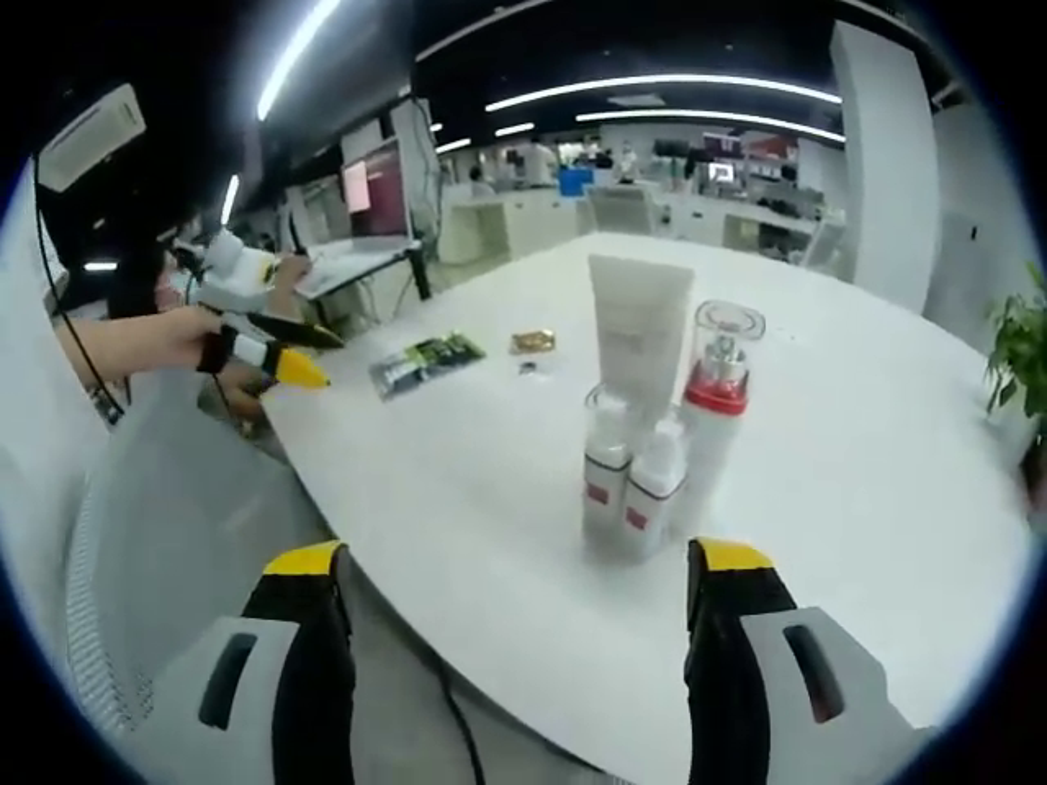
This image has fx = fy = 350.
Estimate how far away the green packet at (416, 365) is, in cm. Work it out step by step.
Actual span ~ 15.9 cm
Edge pixels: (374, 384), (470, 341)
Span in the image = sqrt((470 - 374)**2 + (384 - 341)**2) = 105 px
Distance from the camera = focal length * actual span / span in the image = 350 * 15.9 / 105 = 53.0 cm
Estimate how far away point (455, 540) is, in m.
0.26
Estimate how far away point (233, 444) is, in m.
0.29
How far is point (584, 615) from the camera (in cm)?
19.4
